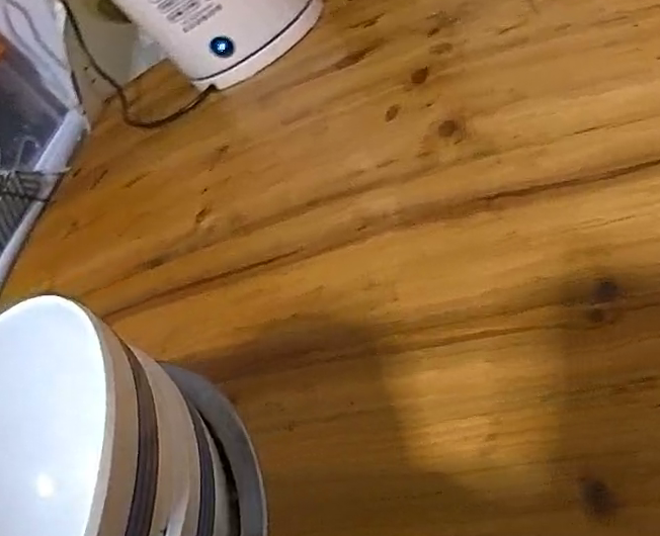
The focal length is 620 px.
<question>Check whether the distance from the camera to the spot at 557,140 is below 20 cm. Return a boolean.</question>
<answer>false</answer>
